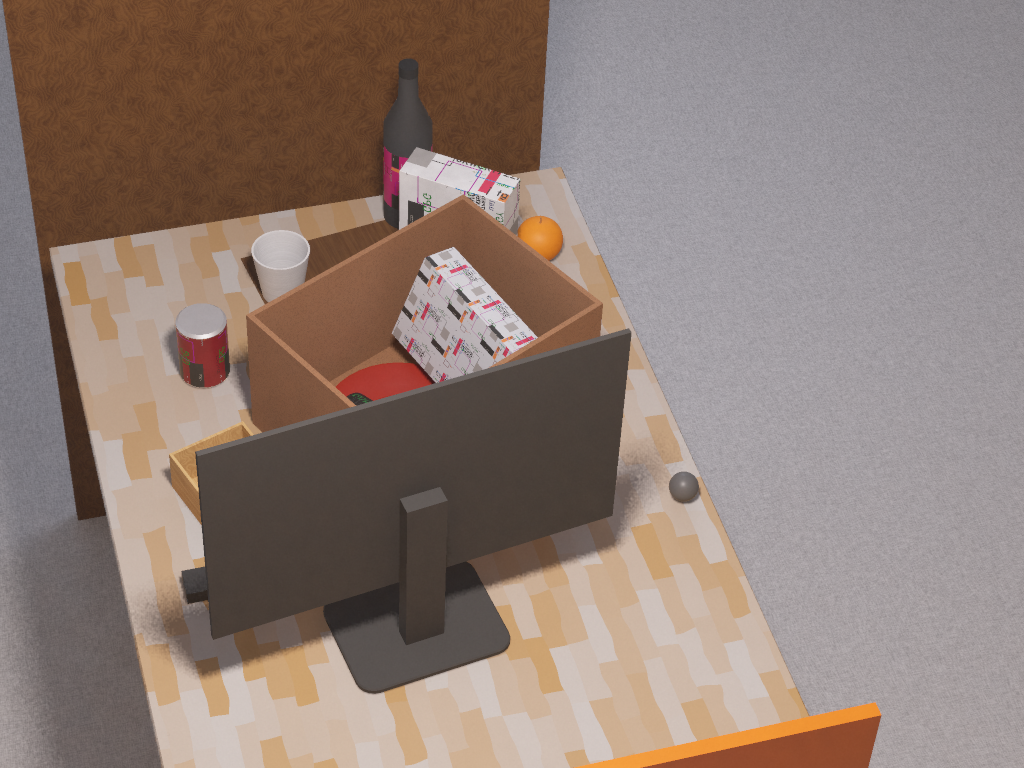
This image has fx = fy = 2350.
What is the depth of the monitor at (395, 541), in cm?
312.8
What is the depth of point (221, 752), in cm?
302.2
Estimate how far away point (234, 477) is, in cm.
280.8
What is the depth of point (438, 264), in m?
3.361
